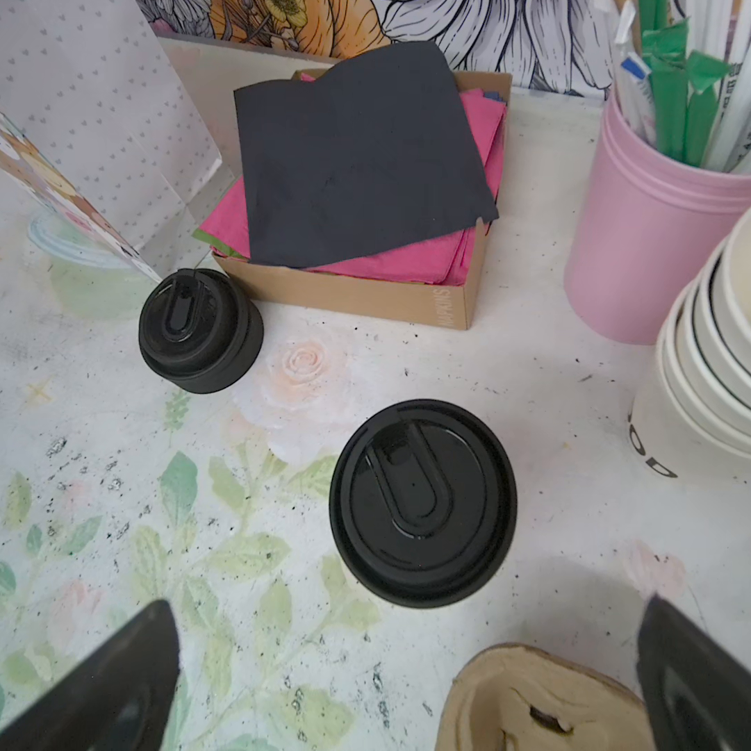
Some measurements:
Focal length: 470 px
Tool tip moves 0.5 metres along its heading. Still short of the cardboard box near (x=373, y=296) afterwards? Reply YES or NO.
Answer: NO.
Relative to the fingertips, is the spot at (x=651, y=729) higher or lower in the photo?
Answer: Lower.
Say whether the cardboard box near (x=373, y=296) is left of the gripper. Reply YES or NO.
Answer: YES.
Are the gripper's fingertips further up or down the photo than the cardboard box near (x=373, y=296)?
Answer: Down.
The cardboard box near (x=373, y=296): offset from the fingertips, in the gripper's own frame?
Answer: Left 0.029 metres; down 0.036 metres; forward 0.275 metres.
